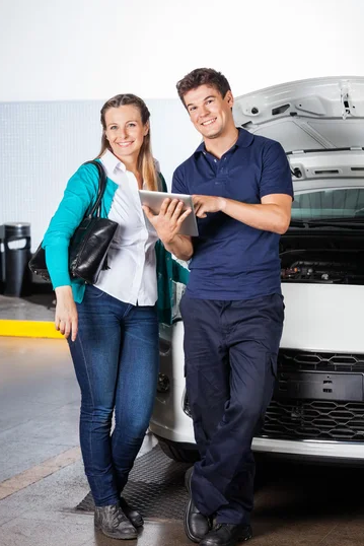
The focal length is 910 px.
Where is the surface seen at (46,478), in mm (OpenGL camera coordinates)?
(-660, -998, -4425)

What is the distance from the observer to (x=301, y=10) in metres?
9.32

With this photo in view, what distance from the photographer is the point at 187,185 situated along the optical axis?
355 cm

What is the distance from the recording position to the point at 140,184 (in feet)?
12.1

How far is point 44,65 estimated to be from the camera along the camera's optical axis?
1033 cm

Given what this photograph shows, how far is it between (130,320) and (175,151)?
6524mm

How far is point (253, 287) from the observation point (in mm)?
3400

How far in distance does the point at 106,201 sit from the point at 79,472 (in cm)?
159

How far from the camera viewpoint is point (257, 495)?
4.14 m

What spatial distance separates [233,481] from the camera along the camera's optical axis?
11.4 ft

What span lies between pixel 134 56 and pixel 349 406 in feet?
23.3

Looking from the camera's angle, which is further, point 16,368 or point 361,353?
point 16,368

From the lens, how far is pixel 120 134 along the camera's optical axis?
3576mm

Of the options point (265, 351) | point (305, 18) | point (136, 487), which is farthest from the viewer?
point (305, 18)

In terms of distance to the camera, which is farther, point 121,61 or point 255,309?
point 121,61

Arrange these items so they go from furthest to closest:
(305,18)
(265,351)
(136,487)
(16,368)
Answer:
(305,18), (16,368), (136,487), (265,351)

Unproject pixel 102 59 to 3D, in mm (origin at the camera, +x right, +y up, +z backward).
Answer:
(-874, 2358, -10086)

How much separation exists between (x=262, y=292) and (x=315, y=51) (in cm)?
644

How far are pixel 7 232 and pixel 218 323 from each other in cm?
741

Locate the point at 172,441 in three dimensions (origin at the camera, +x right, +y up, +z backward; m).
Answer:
(-0.04, -0.71, -3.85)

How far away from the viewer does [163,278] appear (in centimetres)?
383

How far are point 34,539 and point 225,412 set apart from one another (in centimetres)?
93

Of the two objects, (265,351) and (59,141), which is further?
(59,141)
